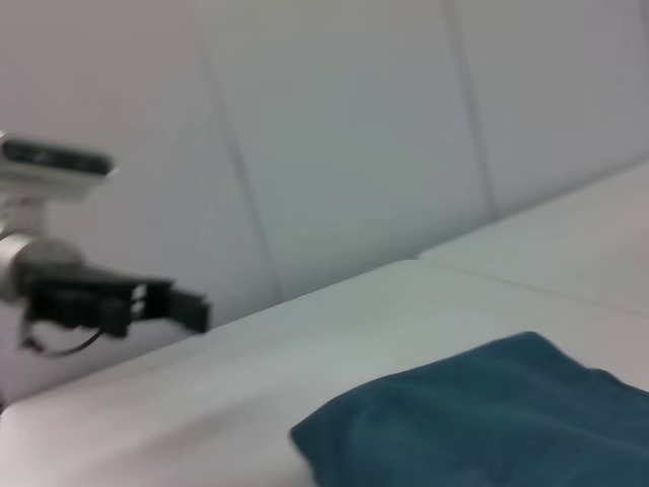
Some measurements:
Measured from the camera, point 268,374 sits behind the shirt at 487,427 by 0.198 m.
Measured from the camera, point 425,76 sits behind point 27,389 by 0.217 m.
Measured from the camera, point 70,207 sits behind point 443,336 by 0.184 m.
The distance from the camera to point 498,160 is 1.030 m.
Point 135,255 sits 0.854 m from the camera.
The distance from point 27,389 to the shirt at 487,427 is 0.575 m.
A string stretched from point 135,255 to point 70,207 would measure 0.103 m.
